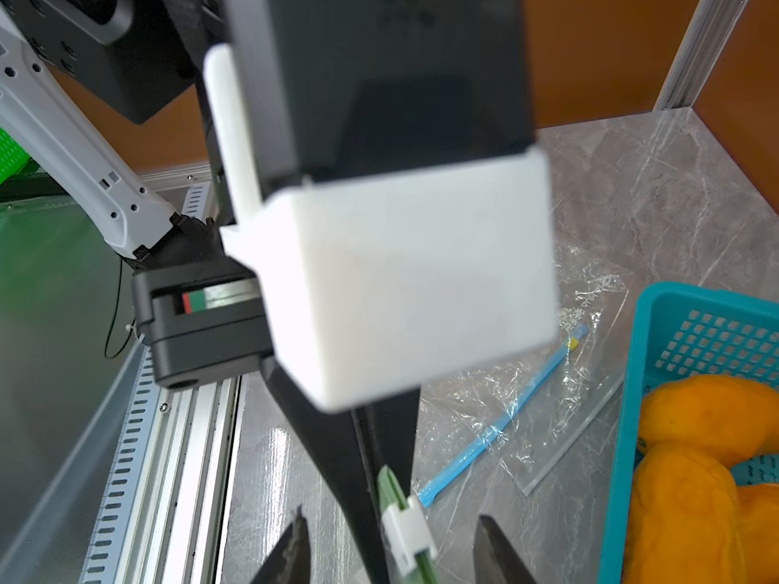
From the camera's view, compared with the teal basket at (x=629, y=457), is the white slider at (x=408, y=531) right or left?
left
In the frame, is the blue zipper at (x=502, y=422) to the right or to the left of the teal basket at (x=629, y=457)?
left
The white slider at (x=408, y=531) is staying where it is; to get the blue zipper at (x=502, y=422) there, must it go farther from the camera or closer to it?
closer
Using the teal basket at (x=629, y=457) as the baseline, is the white slider at (x=408, y=531) closer to the camera or farther from it?
closer
